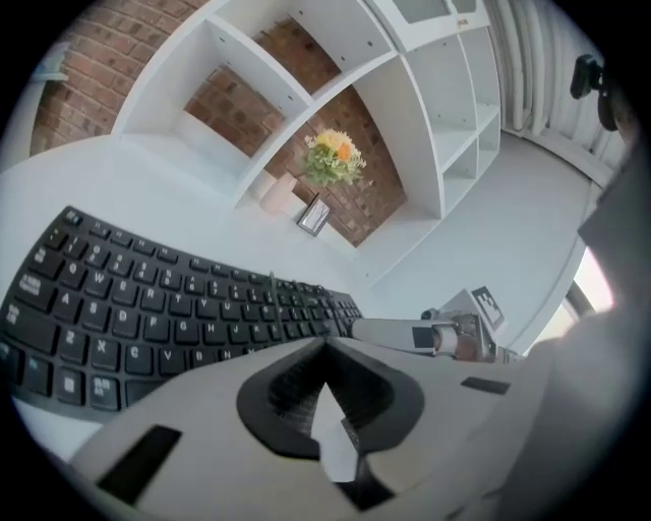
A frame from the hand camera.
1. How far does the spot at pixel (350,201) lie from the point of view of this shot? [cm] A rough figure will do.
74 cm
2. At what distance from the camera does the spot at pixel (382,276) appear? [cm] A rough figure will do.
73 cm
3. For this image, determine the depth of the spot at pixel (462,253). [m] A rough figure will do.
0.58 m
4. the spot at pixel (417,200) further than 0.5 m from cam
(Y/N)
Y
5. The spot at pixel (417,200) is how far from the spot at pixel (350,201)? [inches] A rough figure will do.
14 in
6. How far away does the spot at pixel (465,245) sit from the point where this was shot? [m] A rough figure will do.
0.58 m
